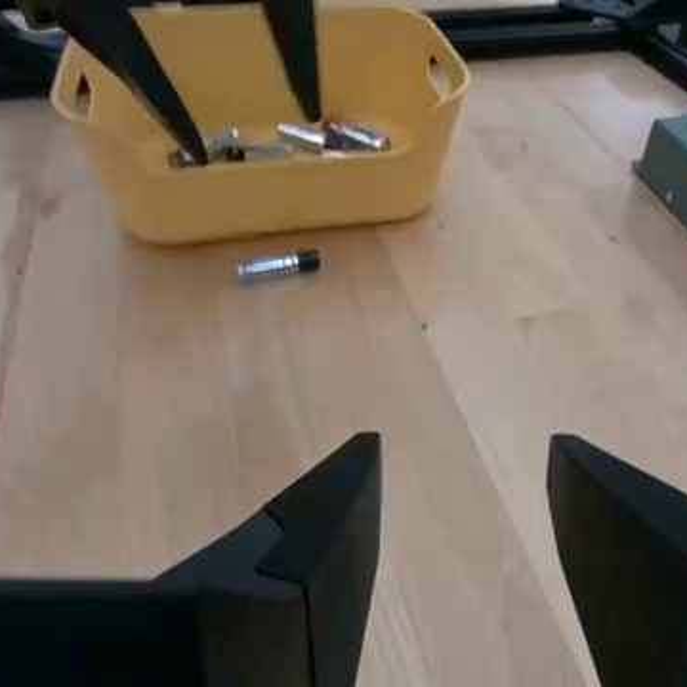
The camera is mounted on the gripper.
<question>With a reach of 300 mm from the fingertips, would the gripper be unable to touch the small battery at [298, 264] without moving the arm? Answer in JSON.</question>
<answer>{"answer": false}</answer>
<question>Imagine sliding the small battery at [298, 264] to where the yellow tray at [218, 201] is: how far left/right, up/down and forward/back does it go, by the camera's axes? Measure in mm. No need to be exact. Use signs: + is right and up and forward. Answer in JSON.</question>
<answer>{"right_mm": -39, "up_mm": 30, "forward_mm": -10}</answer>
